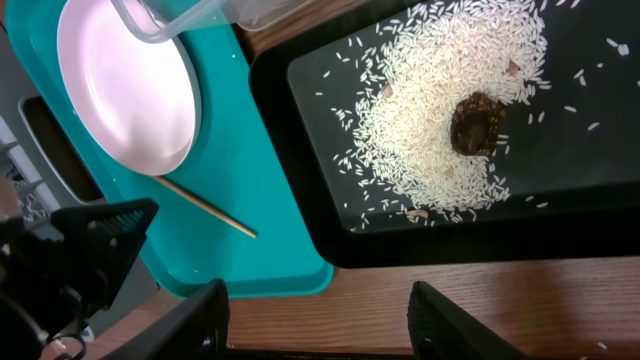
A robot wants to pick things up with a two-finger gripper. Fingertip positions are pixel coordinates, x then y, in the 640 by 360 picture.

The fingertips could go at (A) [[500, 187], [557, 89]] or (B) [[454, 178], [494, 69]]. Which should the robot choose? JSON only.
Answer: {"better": "B", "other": "misses"}

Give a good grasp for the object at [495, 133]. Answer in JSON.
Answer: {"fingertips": [[429, 117], [522, 142]]}

